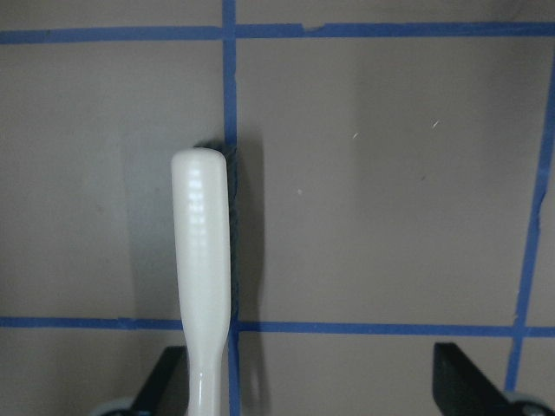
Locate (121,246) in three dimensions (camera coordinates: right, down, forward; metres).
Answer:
(-0.132, 0.031, 0.340)

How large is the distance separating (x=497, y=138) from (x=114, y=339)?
361mm

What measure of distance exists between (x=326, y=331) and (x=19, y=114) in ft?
1.014

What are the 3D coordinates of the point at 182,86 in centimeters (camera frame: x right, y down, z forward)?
(-7.4, -9.5, 31.0)

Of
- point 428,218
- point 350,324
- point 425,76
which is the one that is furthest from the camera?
point 350,324

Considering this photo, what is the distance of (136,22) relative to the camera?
0.989ft

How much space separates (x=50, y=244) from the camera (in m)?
0.342

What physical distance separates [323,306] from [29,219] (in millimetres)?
259

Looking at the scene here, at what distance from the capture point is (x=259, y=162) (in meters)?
0.321

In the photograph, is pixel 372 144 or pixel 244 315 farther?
pixel 244 315

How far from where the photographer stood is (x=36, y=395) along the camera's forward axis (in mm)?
375

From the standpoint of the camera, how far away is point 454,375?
12.7cm

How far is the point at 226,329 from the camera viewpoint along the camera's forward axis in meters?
0.292

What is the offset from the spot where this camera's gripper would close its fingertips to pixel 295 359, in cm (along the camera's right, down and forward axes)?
(0.2, 7.5, 19.6)

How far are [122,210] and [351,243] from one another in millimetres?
191

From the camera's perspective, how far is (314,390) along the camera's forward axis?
1.189ft

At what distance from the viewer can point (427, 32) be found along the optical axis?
0.295 meters

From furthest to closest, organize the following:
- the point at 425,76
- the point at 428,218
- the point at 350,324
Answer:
the point at 350,324, the point at 428,218, the point at 425,76

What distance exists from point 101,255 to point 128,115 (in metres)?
0.120

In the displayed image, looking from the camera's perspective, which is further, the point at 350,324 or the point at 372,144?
the point at 350,324

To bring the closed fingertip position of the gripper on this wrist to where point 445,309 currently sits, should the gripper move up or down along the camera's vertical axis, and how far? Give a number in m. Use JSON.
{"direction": "down", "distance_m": 0.028}

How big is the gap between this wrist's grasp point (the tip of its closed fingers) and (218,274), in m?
0.132

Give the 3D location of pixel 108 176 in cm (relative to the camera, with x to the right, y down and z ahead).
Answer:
(-13.8, -2.7, 32.8)

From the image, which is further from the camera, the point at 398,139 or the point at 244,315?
the point at 244,315

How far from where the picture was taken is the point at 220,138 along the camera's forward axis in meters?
0.317

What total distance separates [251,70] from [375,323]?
232 millimetres

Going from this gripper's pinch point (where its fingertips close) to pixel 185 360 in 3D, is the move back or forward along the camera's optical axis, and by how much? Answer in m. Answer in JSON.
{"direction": "back", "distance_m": 0.019}
